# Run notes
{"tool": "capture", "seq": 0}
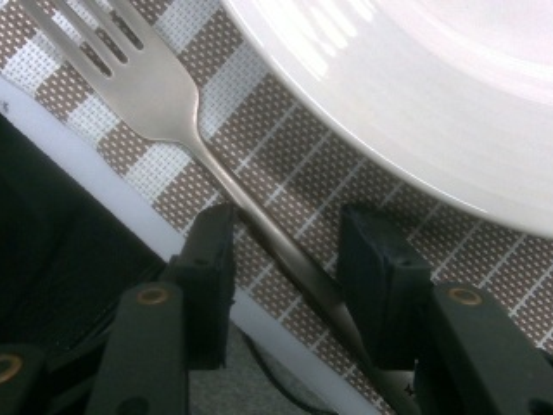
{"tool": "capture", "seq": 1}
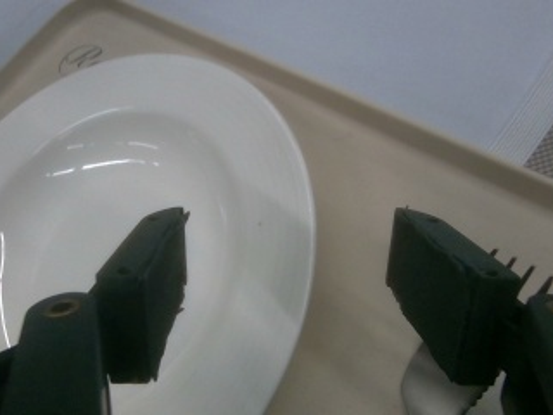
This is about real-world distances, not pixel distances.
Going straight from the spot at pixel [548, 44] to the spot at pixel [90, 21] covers 28.8 cm.
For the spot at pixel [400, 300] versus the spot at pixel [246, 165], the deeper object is the spot at pixel [246, 165].
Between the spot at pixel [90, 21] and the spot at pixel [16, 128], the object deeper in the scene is the spot at pixel [90, 21].
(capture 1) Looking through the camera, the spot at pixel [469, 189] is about 15.8 cm away.
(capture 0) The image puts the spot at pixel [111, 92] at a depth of 10.2 cm.
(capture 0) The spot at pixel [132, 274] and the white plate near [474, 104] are 22.2 cm apart.
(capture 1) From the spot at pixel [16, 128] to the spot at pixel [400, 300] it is 22.4 cm.
